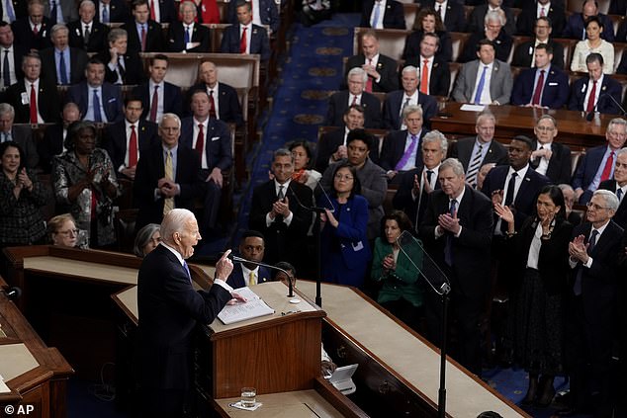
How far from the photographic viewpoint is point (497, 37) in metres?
19.5

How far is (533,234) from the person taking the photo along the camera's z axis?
41.1ft

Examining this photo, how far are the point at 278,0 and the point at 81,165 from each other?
7222mm

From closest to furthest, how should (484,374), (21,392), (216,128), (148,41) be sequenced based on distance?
(21,392) → (484,374) → (216,128) → (148,41)

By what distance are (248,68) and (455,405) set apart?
982cm

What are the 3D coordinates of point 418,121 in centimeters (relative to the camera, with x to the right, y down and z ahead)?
(72, -60, 1569)

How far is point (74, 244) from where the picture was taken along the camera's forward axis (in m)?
12.9

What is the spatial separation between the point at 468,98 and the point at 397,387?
29.6ft

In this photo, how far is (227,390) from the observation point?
898cm

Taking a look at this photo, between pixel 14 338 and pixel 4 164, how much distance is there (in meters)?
5.03

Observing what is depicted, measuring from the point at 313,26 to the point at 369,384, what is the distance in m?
14.5

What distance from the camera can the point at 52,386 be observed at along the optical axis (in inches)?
351

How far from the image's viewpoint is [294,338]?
9.10m

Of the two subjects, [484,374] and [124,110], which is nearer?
[484,374]

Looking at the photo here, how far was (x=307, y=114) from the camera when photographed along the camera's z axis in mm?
20172

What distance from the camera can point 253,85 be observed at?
61.4 ft

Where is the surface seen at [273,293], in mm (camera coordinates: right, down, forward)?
(-167, 354, 9539)

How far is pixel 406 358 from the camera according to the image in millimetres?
9984

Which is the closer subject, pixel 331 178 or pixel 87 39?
pixel 331 178

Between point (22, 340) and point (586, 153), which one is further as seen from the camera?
point (586, 153)

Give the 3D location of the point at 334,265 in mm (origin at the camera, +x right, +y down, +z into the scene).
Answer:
(126, 333, 13555)

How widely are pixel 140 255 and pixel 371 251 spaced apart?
2.26 metres

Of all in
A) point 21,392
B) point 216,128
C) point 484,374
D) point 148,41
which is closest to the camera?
point 21,392
